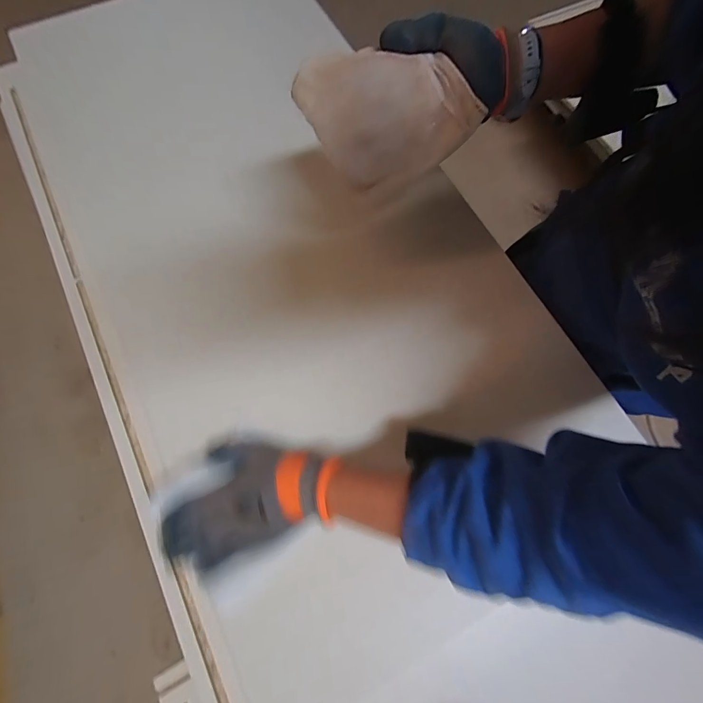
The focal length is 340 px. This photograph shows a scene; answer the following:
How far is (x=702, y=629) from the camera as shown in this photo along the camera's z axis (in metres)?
0.172

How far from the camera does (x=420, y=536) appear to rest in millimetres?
281

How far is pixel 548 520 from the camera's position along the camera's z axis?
0.221 meters

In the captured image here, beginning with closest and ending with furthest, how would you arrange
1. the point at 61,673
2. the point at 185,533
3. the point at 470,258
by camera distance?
1. the point at 185,533
2. the point at 470,258
3. the point at 61,673

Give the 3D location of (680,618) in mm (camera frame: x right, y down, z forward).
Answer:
(169, 137, 177)

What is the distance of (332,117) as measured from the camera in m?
0.331

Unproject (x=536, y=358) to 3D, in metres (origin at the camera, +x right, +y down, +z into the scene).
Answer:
(0.235, 0.009, 0.437)

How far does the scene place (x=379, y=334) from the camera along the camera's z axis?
0.480 metres

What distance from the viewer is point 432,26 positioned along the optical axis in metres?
0.314

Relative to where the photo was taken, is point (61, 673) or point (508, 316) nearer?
point (508, 316)

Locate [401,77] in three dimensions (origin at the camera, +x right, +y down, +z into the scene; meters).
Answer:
(0.048, -0.262, 0.329)

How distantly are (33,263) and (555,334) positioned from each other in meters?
2.219

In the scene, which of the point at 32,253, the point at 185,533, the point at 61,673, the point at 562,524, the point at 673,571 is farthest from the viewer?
the point at 32,253

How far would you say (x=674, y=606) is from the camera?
17.7 cm

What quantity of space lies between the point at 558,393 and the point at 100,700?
6.109 feet

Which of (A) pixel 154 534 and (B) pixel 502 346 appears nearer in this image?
(A) pixel 154 534

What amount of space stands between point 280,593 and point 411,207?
0.533 m

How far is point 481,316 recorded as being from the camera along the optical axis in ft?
1.490

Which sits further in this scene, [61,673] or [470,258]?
[61,673]

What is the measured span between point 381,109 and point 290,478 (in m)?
0.379

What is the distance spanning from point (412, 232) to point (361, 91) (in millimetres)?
208

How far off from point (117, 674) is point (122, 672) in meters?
0.015

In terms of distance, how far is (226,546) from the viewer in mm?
356
